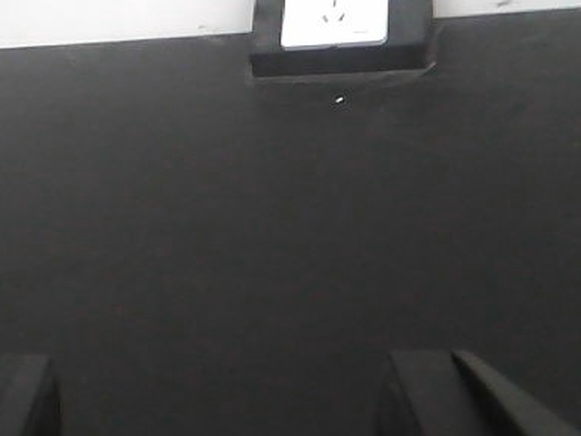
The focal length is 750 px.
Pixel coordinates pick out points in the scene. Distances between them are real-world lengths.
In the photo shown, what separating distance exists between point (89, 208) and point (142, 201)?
4.0 centimetres

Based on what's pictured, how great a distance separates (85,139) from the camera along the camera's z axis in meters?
0.605

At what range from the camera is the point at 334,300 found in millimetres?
426

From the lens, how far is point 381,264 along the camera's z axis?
0.444 meters

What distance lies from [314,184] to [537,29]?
253mm

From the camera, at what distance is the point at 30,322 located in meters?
0.446

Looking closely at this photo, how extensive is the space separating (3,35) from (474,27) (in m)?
0.473

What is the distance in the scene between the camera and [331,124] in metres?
0.566

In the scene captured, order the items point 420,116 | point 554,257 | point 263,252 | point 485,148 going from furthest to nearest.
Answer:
1. point 420,116
2. point 485,148
3. point 263,252
4. point 554,257

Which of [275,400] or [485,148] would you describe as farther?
[485,148]

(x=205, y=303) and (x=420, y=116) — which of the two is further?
(x=420, y=116)

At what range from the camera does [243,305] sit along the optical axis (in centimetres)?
43.3

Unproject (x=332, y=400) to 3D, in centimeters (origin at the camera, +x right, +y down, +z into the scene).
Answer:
(2.0, 9.0, 37.4)

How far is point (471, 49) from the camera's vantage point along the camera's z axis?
62.0cm

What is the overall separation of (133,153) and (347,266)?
220 mm

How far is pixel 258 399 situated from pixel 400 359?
281 mm

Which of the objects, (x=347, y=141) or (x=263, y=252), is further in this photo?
(x=347, y=141)

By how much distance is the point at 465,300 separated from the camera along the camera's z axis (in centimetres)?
41.4

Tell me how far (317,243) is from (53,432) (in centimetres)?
36.0

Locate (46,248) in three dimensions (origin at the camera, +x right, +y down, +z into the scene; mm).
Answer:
(-168, 21, 501)

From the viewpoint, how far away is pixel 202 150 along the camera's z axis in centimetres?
56.5

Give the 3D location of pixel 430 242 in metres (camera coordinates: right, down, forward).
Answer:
(0.082, 0.014, 0.452)

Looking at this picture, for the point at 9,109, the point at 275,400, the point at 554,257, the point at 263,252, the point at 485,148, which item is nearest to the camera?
the point at 275,400
